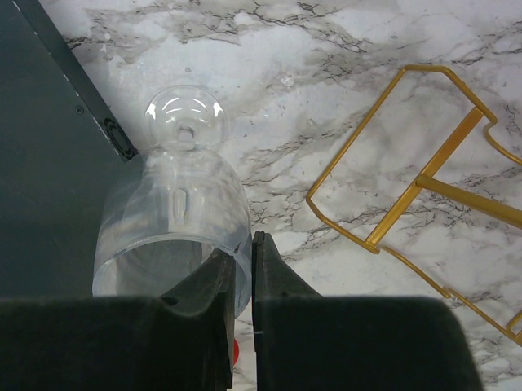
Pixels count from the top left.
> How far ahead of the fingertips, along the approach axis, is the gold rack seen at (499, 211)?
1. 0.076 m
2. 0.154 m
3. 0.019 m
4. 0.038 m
4. 0.038 m
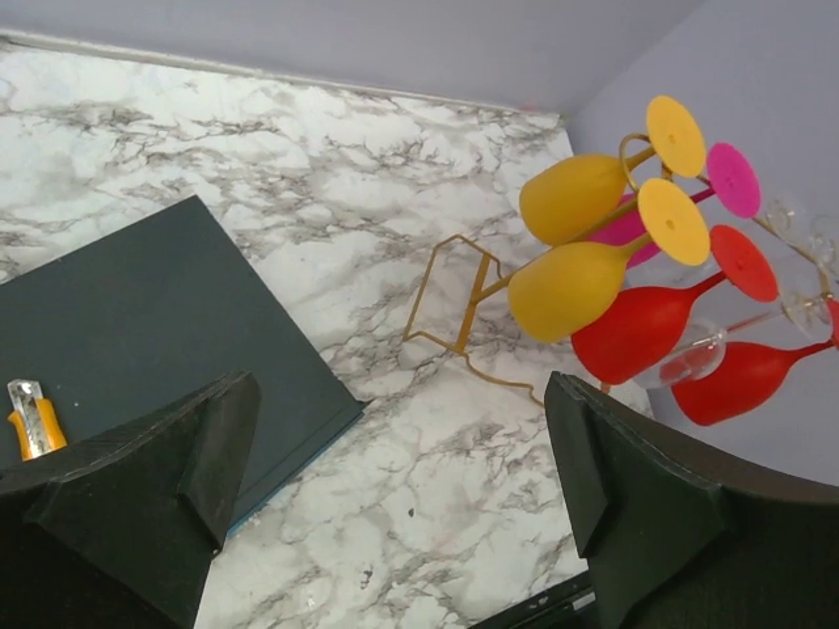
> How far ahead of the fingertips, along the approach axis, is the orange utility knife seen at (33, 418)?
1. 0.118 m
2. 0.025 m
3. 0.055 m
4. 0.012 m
1. 0.118 m
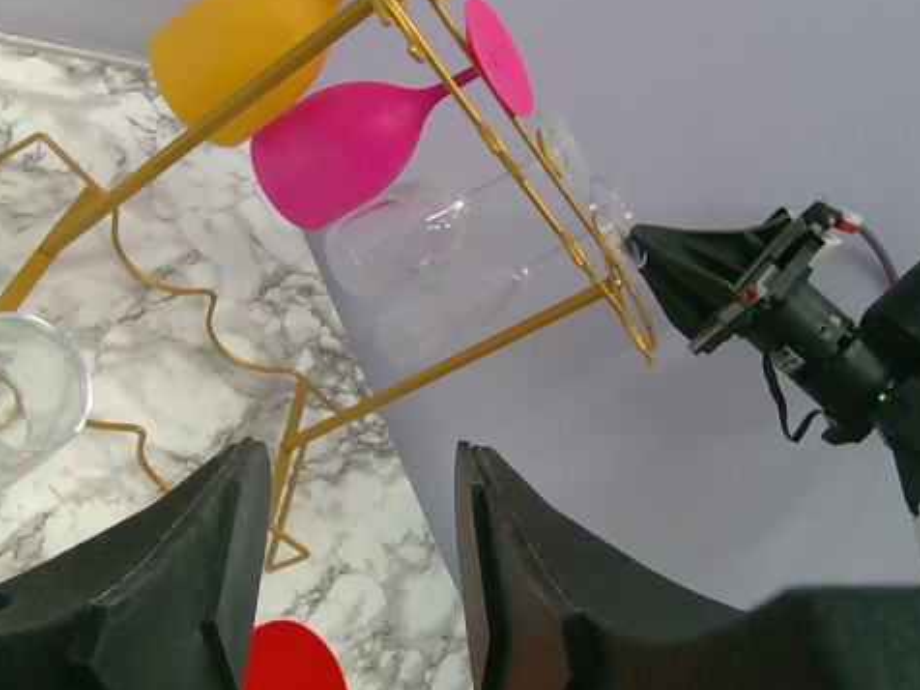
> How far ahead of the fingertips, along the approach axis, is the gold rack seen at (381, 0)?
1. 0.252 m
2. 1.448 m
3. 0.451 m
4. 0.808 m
1. 0.252 m
